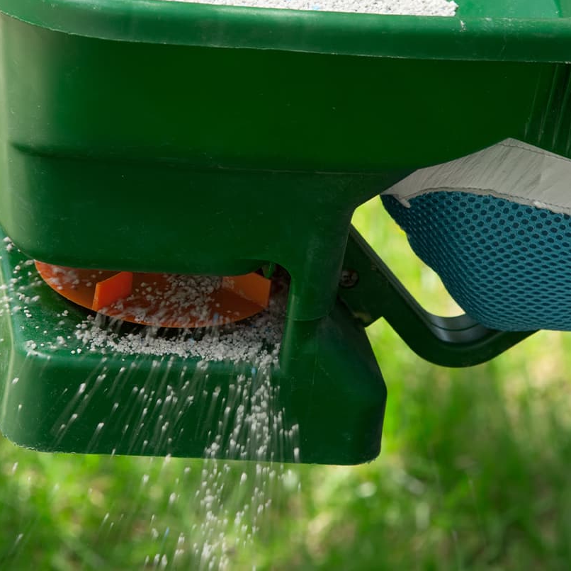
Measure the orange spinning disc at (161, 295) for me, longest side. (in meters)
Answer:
0.073m end to end.
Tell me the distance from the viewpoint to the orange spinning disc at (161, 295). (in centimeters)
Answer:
61.2cm or so.
